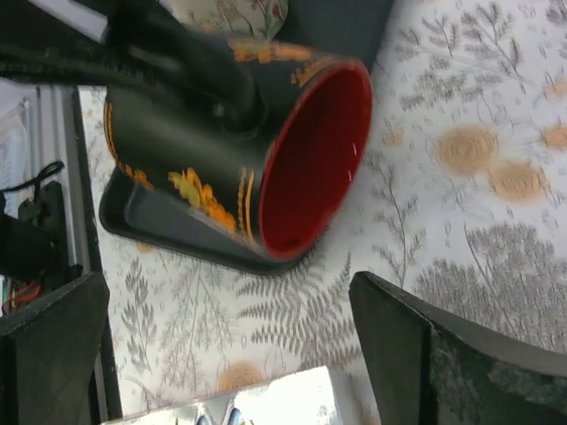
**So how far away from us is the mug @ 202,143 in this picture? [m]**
0.194 m

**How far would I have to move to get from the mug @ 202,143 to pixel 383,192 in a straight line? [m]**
0.182 m

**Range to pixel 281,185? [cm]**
25.5 cm

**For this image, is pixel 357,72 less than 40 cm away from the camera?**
yes

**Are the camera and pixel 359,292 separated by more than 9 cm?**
yes

